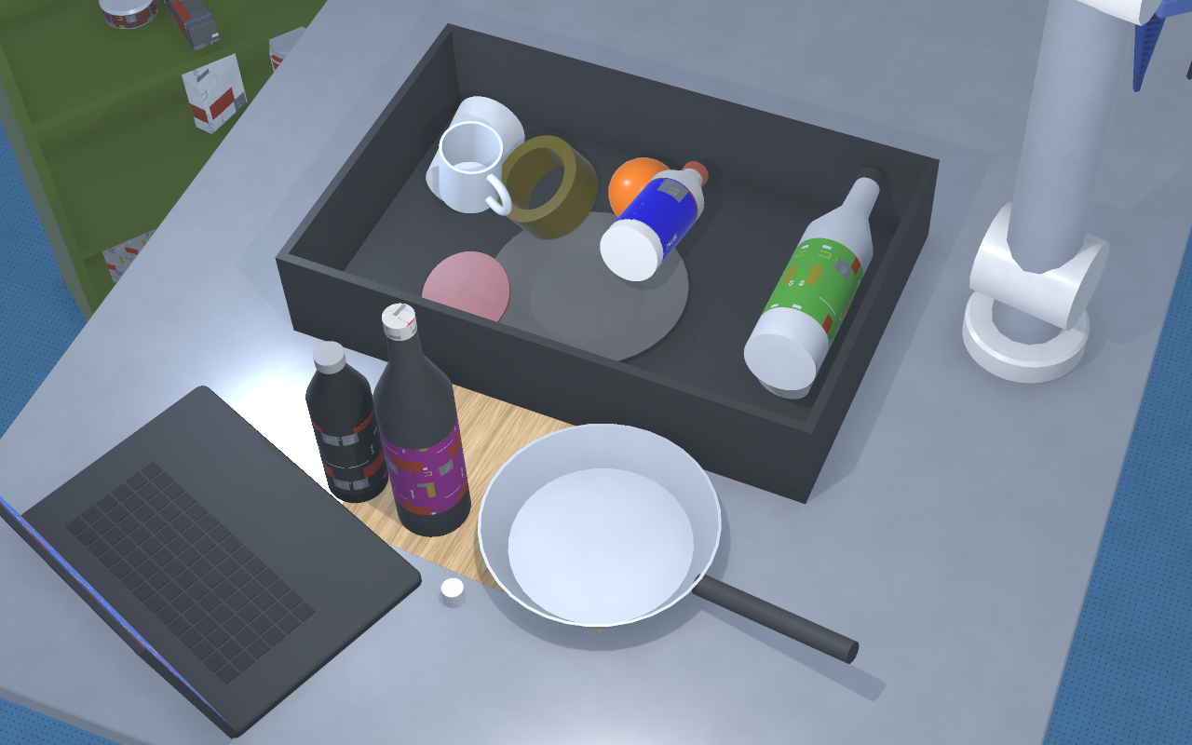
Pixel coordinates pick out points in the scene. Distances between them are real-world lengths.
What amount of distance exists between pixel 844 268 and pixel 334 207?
1.838 ft

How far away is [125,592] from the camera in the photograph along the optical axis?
182.7 cm

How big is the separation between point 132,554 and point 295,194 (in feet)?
1.706

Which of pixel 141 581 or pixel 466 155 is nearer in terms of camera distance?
pixel 141 581

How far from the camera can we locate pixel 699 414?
72.34 inches

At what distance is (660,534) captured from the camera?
73.02 inches

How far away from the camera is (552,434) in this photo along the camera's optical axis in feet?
6.188

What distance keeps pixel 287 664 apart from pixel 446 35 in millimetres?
787

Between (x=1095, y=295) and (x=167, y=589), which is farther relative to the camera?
(x=1095, y=295)

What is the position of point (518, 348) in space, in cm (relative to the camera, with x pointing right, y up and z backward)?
(-7.9, 2.4, -188.6)

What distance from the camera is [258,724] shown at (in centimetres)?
174.4

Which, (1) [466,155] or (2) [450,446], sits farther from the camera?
(1) [466,155]

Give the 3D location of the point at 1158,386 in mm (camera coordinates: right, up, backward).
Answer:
(924, -24, -3035)

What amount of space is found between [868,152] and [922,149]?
181 millimetres

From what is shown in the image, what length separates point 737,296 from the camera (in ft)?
6.718

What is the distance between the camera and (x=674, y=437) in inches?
74.23

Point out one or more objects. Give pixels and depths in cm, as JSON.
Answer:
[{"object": "bottle", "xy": [345, 426], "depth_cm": 179.7}]

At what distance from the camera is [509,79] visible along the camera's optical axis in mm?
2186
